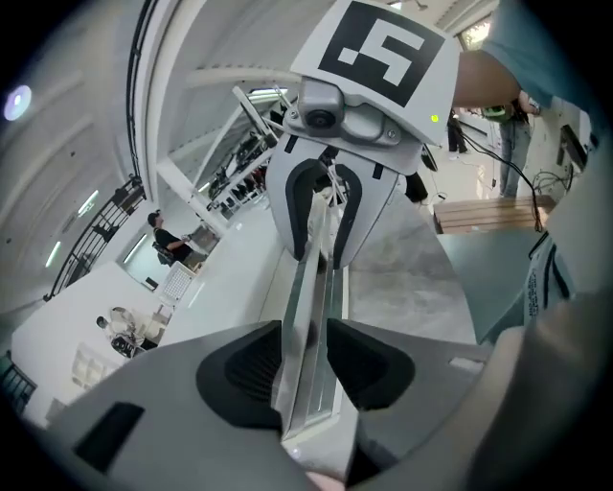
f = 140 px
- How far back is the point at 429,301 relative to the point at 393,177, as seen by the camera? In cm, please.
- The difference in camera distance, the point at 429,301 minus the point at 393,177, is 14.1 cm.
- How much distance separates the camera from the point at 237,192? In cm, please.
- Seen from the camera, the point at 237,192 lies at a depth of 264.7 cm.
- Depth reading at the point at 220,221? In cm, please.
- From the lens, the point at 220,221 is about 256.4 cm away.
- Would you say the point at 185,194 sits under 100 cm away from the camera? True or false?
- false
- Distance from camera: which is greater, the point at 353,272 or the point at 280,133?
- Of the two, the point at 353,272 and the point at 280,133, the farther is the point at 280,133.
